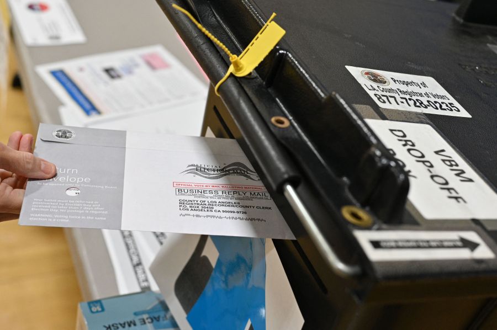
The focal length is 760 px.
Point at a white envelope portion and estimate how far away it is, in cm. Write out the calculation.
Location: (149, 186)
Opposite edges: (30, 181), (273, 201)
Apparent size = sqrt((273 - 30)**2 + (201 - 181)**2) = 244 px
Real size ~ 26.8 cm
Depth = focal length * real size / apparent size = 760 * 26.8 / 244 = 83.5 cm
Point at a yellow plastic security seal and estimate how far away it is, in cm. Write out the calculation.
Location: (250, 50)
Opposite edges: (172, 5), (273, 48)
Apparent size = sqrt((273 - 172)**2 + (48 - 5)**2) = 110 px
Real size ~ 11.6 cm
Depth = focal length * real size / apparent size = 760 * 11.6 / 110 = 80.1 cm
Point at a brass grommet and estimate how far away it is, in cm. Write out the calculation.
Location: (357, 216)
Opposite edges: (342, 208), (372, 223)
Apparent size = sqrt((372 - 342)**2 + (223 - 208)**2) = 34 px
Real size ~ 2.9 cm
Depth = focal length * real size / apparent size = 760 * 2.9 / 34 = 64.8 cm
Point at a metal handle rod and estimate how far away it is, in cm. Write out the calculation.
Location: (318, 235)
Opposite edges: (283, 185), (348, 276)
Apparent size = sqrt((348 - 283)**2 + (276 - 185)**2) = 112 px
Real size ~ 9.6 cm
Depth = focal length * real size / apparent size = 760 * 9.6 / 112 = 65.1 cm
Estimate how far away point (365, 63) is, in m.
0.86
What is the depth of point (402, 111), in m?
0.80
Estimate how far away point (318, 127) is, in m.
0.73
